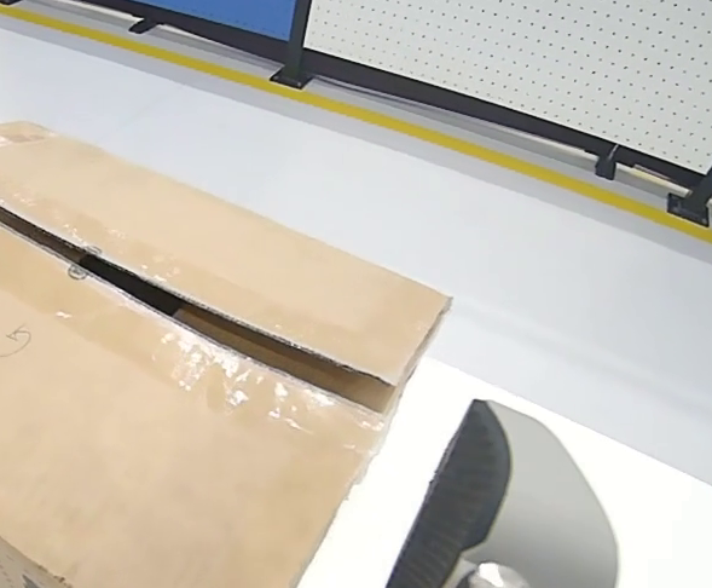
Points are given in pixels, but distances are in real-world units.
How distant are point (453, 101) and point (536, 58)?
28.8 centimetres

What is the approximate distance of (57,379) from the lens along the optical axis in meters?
0.221

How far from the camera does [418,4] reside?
2.198m

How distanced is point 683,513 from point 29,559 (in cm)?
47.7

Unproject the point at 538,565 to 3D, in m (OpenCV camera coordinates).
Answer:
(0.025, 0.037, 0.083)

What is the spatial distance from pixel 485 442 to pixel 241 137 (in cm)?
205.5

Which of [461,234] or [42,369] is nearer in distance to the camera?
[42,369]

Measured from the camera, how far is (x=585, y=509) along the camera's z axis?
0.285 ft

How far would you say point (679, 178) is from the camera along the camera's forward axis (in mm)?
2318

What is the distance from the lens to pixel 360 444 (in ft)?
0.744

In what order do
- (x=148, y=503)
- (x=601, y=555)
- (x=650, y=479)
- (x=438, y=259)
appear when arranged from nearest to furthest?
(x=601, y=555), (x=148, y=503), (x=650, y=479), (x=438, y=259)

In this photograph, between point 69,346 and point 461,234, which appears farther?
point 461,234

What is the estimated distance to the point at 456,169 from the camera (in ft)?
7.103

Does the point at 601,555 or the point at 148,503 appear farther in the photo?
the point at 148,503

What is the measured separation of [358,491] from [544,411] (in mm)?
194

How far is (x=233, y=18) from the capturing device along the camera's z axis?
2.378m

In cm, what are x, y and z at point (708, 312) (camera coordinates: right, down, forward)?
(97.8, 7.0, 191.4)

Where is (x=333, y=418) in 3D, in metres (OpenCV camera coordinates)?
(-0.008, 0.050, 0.232)

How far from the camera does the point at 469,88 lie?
7.578 ft

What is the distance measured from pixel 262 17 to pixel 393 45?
509 mm

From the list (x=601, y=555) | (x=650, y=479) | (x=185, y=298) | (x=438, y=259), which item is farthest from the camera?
(x=438, y=259)

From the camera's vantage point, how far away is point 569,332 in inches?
66.80

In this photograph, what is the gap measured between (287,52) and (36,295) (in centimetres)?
233.8
